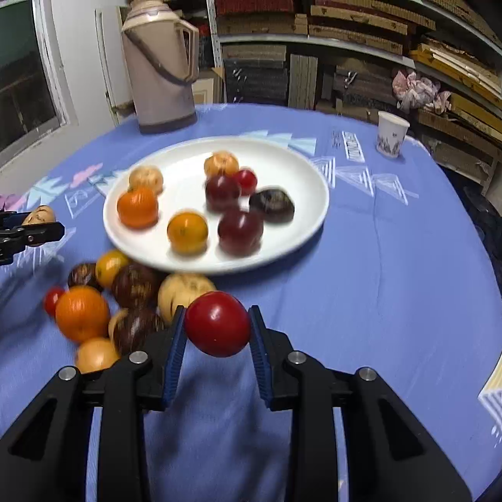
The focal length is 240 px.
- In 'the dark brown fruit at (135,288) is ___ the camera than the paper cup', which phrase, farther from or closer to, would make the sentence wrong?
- Farther from
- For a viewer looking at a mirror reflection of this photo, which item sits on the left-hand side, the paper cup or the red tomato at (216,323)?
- The paper cup
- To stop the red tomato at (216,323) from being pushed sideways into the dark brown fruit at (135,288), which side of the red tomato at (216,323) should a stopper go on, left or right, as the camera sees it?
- Left
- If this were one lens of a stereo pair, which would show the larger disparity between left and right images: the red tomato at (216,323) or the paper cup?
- The red tomato
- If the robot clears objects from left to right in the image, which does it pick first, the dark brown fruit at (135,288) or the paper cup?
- The dark brown fruit
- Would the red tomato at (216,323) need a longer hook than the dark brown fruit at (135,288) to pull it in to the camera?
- No
